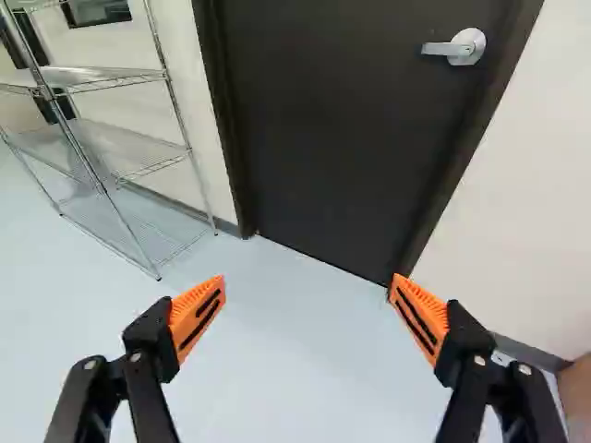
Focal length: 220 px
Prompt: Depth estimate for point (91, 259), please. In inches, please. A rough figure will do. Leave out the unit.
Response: 51

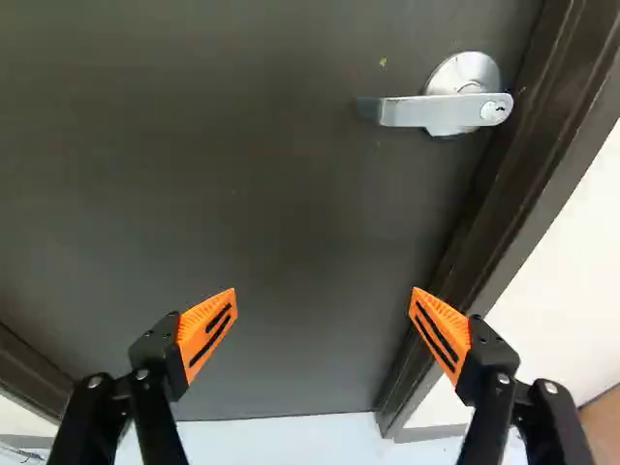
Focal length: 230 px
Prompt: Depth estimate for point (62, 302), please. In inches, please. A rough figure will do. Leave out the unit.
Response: 17

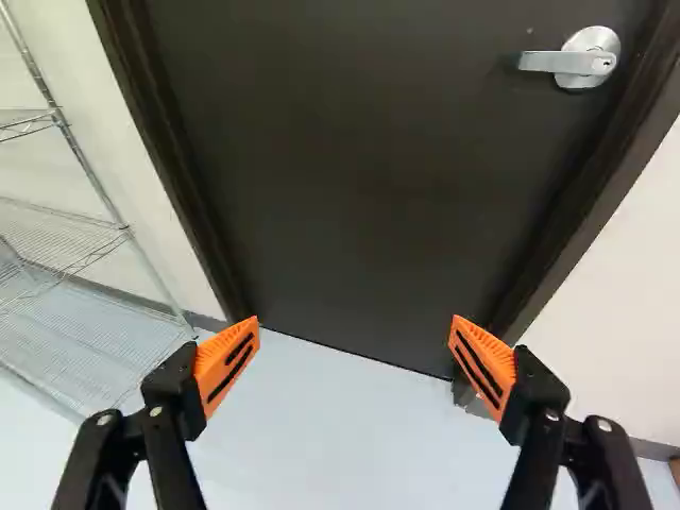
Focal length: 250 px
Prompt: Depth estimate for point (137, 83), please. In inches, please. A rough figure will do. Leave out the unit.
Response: 21

